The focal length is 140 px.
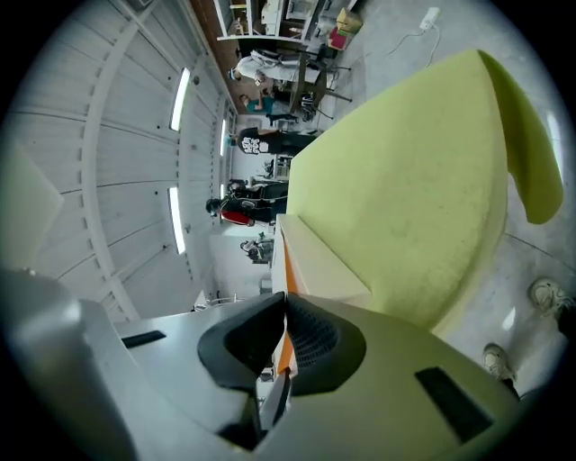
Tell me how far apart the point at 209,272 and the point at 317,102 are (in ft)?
17.415

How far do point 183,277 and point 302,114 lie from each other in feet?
15.853

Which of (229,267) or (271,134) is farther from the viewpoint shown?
(229,267)

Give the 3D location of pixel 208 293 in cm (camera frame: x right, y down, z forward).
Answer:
(-273.9, 225.5, 399.1)

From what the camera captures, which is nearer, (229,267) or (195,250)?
(195,250)

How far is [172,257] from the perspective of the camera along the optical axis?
2360mm

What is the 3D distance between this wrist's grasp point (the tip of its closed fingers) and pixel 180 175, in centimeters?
360.9

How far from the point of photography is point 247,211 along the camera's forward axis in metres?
1.543

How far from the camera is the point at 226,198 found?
1569 mm

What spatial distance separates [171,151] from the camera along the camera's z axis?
2015mm

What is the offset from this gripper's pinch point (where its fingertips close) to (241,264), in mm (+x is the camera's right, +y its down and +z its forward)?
(-1631, 1245, 4429)

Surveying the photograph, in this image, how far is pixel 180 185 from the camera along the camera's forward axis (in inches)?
99.90

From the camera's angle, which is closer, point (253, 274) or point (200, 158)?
point (200, 158)

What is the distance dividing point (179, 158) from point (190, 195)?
38.91 inches

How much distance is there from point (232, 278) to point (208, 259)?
1.114 metres

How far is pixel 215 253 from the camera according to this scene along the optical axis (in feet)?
14.305

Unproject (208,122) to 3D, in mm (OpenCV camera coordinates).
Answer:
(-2455, -3242, 3180)

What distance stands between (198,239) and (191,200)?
3.862ft

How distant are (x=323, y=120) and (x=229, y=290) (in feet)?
19.272

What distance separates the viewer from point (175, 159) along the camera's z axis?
2214 millimetres

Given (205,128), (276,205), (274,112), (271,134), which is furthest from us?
(205,128)

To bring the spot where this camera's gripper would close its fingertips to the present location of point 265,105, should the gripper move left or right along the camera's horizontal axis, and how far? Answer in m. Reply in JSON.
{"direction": "left", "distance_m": 0.513}

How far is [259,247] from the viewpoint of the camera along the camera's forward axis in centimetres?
380.2

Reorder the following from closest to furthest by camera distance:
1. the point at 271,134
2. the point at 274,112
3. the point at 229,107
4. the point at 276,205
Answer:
1. the point at 276,205
2. the point at 271,134
3. the point at 274,112
4. the point at 229,107

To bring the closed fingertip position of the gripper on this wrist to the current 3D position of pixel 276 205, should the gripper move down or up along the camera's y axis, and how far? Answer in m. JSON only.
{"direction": "up", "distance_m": 0.301}

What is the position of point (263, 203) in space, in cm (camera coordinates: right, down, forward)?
(-28.7, -27.0, 152.9)

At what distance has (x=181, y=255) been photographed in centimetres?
271.9
